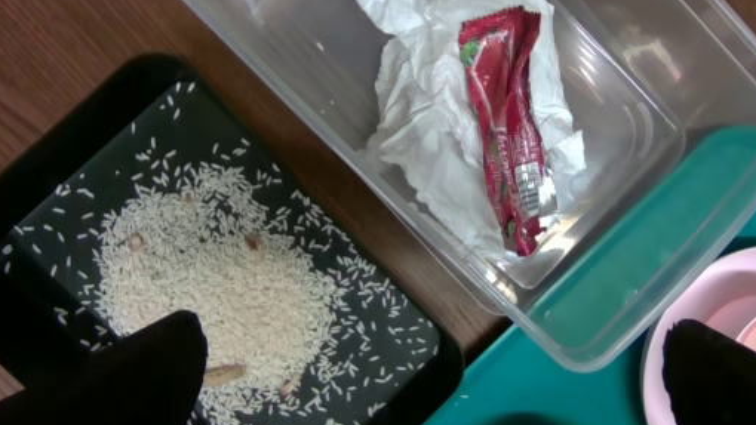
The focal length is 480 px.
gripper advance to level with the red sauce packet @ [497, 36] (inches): 8.1
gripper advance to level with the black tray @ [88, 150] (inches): 8.0
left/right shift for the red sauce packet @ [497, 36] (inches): 1.3 right
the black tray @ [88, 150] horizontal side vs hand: left
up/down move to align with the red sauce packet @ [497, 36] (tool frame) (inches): 0.8 up
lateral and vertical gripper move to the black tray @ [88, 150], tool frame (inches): 8.7 left / 1.9 down
